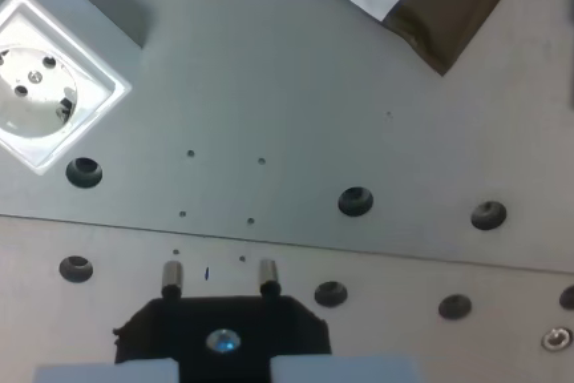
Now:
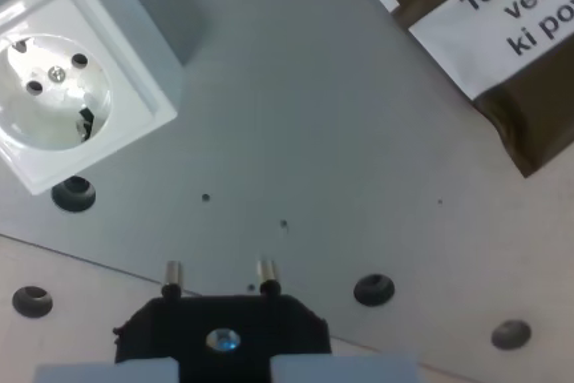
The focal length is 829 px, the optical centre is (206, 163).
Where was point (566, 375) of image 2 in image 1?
[551, 243]
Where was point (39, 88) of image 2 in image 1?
[24, 90]
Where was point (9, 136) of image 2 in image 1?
[7, 132]
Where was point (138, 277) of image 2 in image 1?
[156, 231]
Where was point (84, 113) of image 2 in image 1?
[64, 103]
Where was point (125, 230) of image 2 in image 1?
[133, 194]
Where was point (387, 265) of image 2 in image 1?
[360, 177]
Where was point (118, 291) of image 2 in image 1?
[142, 248]
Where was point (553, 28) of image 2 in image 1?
out of view
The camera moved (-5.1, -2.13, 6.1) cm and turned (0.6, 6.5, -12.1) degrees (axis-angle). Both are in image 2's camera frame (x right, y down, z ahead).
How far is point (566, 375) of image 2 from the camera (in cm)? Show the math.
Match in image 1: (551, 243)
Lens distortion: small
Without the rotation = (551, 243) rotated by (-0.6, -6.5, 12.1) degrees = (422, 307)
Disparity in x = 422 - 566 = -144 px
Pixels from centre = 422 - 206 = 216 px
Depth = (focal length · move right - pixels from centre · move ahead) / disparity = (829 · (-5.1) - 216 · 6.1) / (-144) = (-4227.9 - 1317.6) / (-144) = -5545.5 / (-144) = 38.5 cm
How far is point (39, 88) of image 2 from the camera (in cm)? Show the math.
Match in image 1: (24, 90)
Lens distortion: small
Without the rotation = (24, 90) rotated by (-0.6, -6.5, 12.1) degrees = (-57, 49)
Disparity in x = -57 - 39 = -96 px
Pixels from centre = -57 - 206 = -263 px
Depth = (focal length · move right - pixels from centre · move ahead) / disparity = (829 · (-5.1) - (-263) · 6.1) / (-96) = (-4227.9 - (-1604.3)) / (-96) = -2623.6 / (-96) = 27.3 cm
